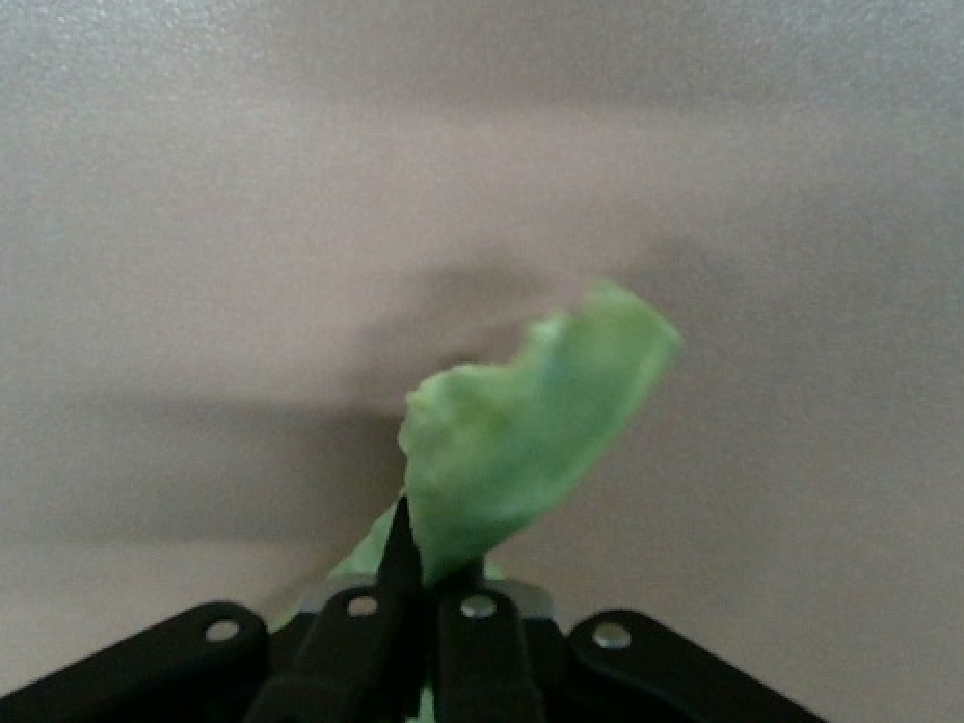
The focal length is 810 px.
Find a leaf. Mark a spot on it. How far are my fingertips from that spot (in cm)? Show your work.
Where the fingertips would meet: at (440, 571), depth: about 16.4 cm
Leaf: at (528, 435), depth: about 13.8 cm
Forward = object depth - fingertip depth = 13.8 - 16.4 = -2.6 cm
Right of the fingertips: about 1.7 cm
Down from the fingertips: about -3.3 cm
Distance = sqrt(forward^2 + right^2 + down^2) = sqrt((-2.6)^2 + 1.7^2 + (-3.3)^2) = 4.5 cm
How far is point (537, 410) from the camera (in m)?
0.139
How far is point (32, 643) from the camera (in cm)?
17.9
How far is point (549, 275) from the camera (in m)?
0.157
